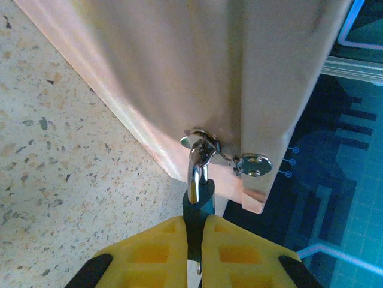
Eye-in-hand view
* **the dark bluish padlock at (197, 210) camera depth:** 8.3 centimetres
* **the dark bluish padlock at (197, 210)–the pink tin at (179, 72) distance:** 4.7 centimetres
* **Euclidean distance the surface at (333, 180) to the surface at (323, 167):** 4.1 centimetres
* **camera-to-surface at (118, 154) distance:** 13.5 centimetres
